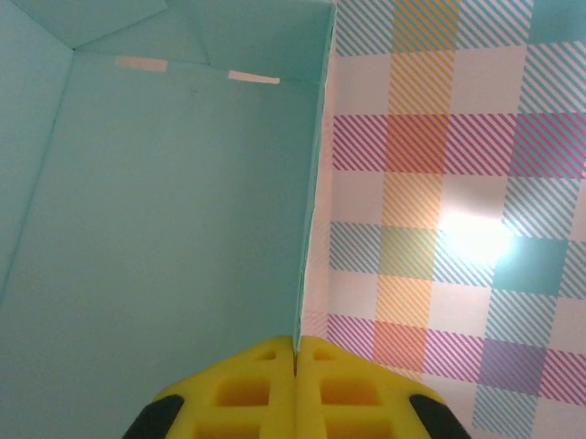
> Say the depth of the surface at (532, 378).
22.5 in
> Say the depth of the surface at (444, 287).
23.0 in
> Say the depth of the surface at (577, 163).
19.1 in
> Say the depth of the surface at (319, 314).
22.9 in
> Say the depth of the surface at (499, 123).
19.9 in
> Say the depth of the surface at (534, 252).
20.8 in
